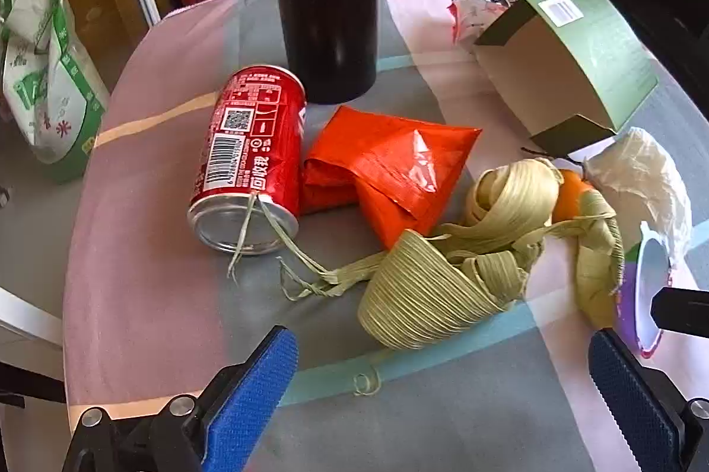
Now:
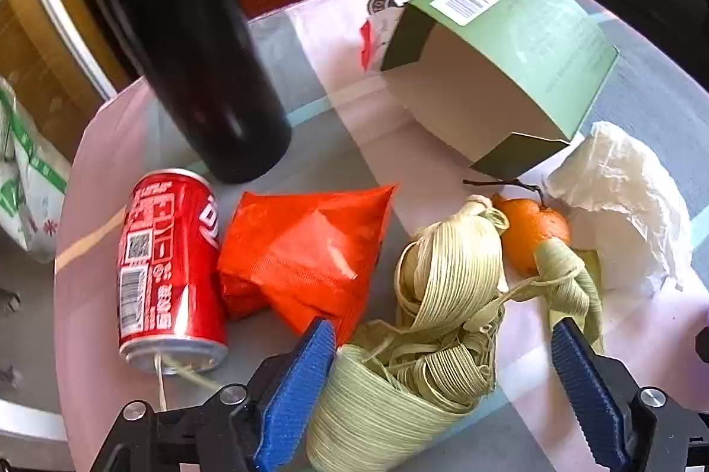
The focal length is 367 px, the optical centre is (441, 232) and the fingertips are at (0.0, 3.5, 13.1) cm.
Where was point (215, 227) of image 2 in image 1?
[305, 128]
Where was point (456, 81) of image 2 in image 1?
[537, 67]
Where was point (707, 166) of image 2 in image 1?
out of view
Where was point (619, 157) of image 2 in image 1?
[646, 155]
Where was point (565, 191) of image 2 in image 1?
[601, 172]
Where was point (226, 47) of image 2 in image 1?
out of view
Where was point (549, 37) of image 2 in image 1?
[614, 54]
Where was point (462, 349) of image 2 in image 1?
[509, 254]
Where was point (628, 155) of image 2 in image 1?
[653, 155]
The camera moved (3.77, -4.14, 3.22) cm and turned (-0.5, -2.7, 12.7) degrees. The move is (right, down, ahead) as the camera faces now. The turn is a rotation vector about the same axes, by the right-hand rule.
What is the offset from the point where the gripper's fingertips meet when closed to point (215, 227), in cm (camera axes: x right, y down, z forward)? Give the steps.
Match in image 1: (305, 128)
Lens distortion: too large to triangulate
Estimated depth ≈ 16.8 cm
Right of the camera ≈ -12.0 cm
Down from the camera ≈ -0.3 cm
From the fingertips = (right, down, depth) - fingertips = (-12.0, -0.3, 16.8) - (0.0, 3.5, 13.1) = (-12.0, -3.8, 3.7) cm
Would closing now pinch that exact spot? no
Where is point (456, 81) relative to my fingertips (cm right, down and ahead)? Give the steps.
Match in image 1: (537, 67)
Lens distortion: too large to triangulate
Estimated depth ≈ 17.2 cm
Right of the camera ≈ 0.8 cm
Down from the camera ≈ -7.5 cm
From the fingertips = (right, down, depth) - fingertips = (0.8, -7.5, 17.2) - (0.0, 3.5, 13.1) = (0.8, -11.0, 4.1) cm
Would closing now pinch that exact spot? no
